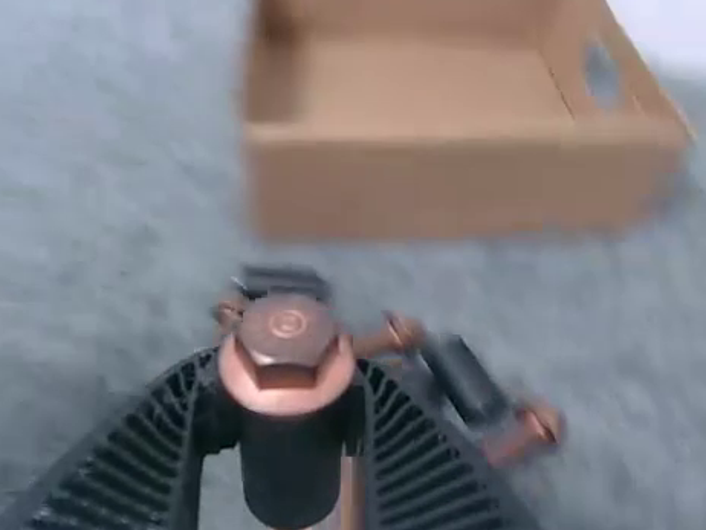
Measured in 3D, the distance from point (445,286) to the black sleeve at (288,463) is 20.4 centimeters.
Point (170,40) and point (208,443) sit about 36.3 centimeters from each other.
From the look of it, the black sleeve at (288,463) is 11.8 centimeters from the camera.
In this photo, of point (445,286) and point (158,130), the one closer to the camera is point (445,286).
In the depth comparison of point (208,443) and point (170,40), the closer one is point (208,443).
From where the picture was taken, point (234,0) is about 45.5 centimeters away.
From point (158,130) to point (292,52) it is 10.3 centimeters.
